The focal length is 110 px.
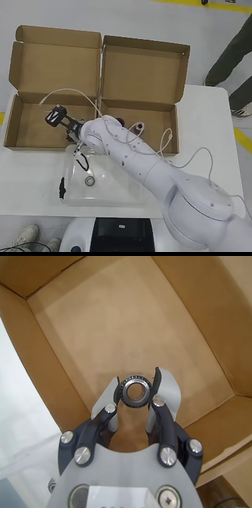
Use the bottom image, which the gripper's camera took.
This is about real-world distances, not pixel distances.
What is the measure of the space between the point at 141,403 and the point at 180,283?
0.157m

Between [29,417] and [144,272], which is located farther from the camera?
[29,417]

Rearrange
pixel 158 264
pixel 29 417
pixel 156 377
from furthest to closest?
pixel 29 417 > pixel 158 264 > pixel 156 377

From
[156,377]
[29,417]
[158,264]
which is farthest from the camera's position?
[29,417]

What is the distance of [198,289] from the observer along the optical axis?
0.377 ft

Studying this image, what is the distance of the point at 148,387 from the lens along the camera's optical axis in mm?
123

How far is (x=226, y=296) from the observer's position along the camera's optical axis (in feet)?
0.314

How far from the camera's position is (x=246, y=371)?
0.380ft

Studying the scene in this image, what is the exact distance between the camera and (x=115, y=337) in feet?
0.526

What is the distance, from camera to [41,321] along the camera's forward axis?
17.0 centimetres

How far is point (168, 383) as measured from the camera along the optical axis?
9.5 cm

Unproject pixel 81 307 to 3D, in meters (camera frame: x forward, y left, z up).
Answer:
(0.161, 0.066, 0.109)

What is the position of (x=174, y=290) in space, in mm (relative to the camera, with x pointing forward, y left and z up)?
(145, -67, 126)

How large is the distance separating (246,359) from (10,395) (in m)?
0.342

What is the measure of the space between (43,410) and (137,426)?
15.2cm

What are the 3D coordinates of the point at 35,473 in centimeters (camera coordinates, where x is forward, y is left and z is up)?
(19.9, 16.4, -16.5)

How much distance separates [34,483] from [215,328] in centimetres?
38.0

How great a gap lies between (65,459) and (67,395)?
0.102 meters

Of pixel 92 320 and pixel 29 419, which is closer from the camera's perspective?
pixel 92 320

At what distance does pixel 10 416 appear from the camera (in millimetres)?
195

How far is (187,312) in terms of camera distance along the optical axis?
146mm

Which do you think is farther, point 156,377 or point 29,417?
point 29,417

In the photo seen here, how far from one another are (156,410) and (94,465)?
0.162 feet
